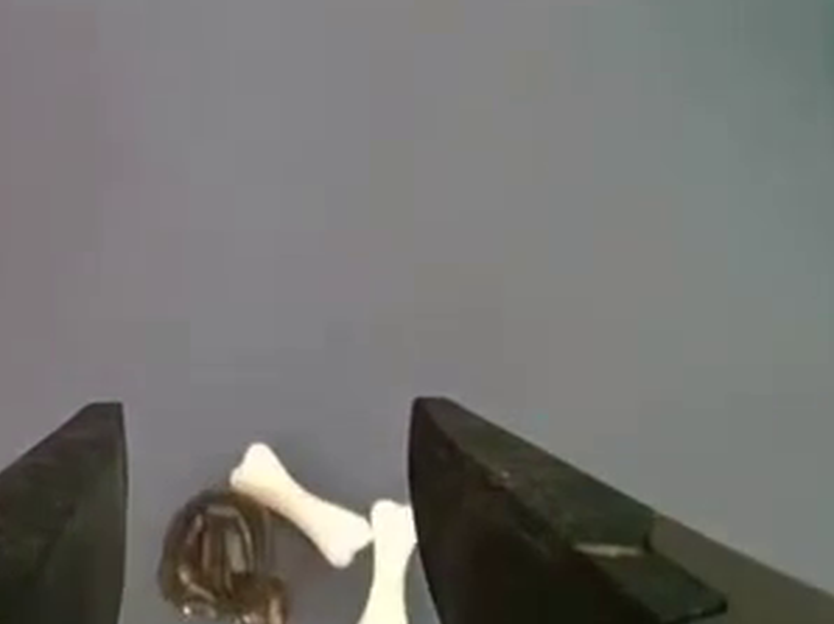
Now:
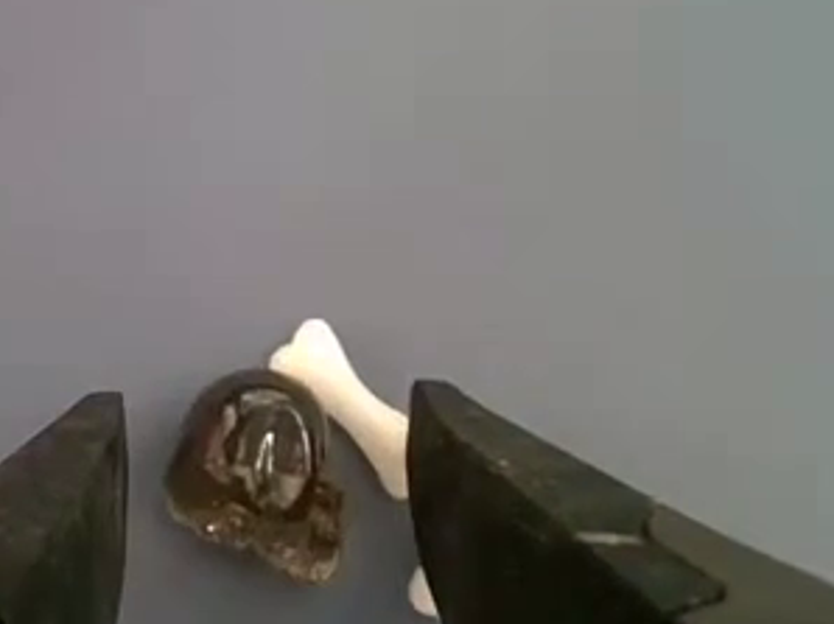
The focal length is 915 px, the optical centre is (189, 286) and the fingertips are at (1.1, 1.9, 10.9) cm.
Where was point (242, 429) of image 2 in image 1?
[206, 533]
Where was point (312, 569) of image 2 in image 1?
out of view
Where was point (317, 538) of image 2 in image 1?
[271, 609]
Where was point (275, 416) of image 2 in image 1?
[231, 523]
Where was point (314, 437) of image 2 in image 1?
[260, 538]
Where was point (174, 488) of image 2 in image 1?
[159, 580]
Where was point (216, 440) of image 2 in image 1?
[189, 542]
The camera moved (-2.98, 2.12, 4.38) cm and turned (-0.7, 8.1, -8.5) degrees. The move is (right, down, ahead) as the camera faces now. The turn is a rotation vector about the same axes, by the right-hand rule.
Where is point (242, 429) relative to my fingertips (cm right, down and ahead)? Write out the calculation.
In image 1: (206, 533)
Lens distortion: small
Corrected for the turn = (206, 533) rotated by (0.7, -8.1, 8.5) degrees = (40, 514)
Parallax in x = 40 - 242 = -202 px
Pixels from centre = 40 - 189 = -149 px
Depth = (focal length * move right - pixels from centre * move ahead) / parallax = (915 * (-2.98) - (-149) * 4.38) / (-202) = (-2726.7 - (-652.62)) / (-202) = -2074.08 / (-202) = 10.3 cm
Right of the camera = (x - centre x) * depth / focal length = (242 - 189) * 10.3 / 915 = 0.6 cm
Down from the camera = (y - centre y) * depth / focal length = (429 - 286) * 10.3 / 915 = 1.6 cm
From the fingertips = (right, down, depth) - fingertips = (0.6, 1.6, 10.3) - (1.1, 1.9, 10.9) = (-0.5, -0.3, -0.6) cm
Would closing now pinch that exact spot? yes
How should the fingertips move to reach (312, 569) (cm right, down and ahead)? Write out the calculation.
In image 1: out of view, so can't triangulate
Estimated depth ~ 10.2 cm
Right of the camera = (x - centre x) * depth / focal length = (312 - 189) * 10.2 / 915 = 1.4 cm
Down from the camera = (y - centre y) * depth / focal length = (569 - 286) * 10.2 / 915 = 3.2 cm
From the fingertips = (right, down, depth) - fingertips = (1.4, 3.2, 10.2) - (1.1, 1.9, 10.9) = (0.3, 1.3, -0.7) cm
Would closing now pinch that exact spot? yes
